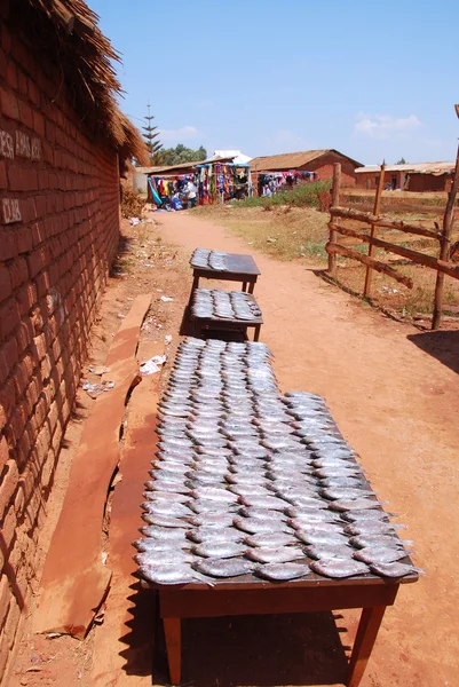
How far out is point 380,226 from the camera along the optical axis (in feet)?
28.4

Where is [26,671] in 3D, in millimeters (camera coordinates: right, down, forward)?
(-847, 1371, 2000)

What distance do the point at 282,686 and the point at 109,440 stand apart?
196 cm

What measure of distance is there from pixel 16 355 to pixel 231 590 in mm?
1462

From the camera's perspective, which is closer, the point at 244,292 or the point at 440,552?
the point at 440,552

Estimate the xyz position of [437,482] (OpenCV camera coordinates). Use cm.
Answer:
(163, 109, 375)

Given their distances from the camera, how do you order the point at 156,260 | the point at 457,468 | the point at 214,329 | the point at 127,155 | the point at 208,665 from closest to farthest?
the point at 208,665 < the point at 457,468 < the point at 214,329 < the point at 127,155 < the point at 156,260

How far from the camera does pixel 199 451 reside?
102 inches

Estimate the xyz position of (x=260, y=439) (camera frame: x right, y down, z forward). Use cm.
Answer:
(18, 55, 278)

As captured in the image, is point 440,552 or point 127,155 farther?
point 127,155

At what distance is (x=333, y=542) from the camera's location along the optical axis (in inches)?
76.6

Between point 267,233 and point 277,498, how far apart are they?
1505 centimetres

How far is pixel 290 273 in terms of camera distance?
11055 mm

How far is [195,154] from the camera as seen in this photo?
2356 inches

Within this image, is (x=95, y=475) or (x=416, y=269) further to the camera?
(x=416, y=269)

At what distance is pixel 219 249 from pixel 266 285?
398 centimetres

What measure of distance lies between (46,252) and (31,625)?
2.15 m

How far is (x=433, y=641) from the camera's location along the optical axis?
7.98 ft

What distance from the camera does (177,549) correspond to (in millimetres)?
1848

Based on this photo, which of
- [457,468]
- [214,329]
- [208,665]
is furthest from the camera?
[214,329]

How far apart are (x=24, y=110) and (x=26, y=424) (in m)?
1.74

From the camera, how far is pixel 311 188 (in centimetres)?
2164

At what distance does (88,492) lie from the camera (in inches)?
119
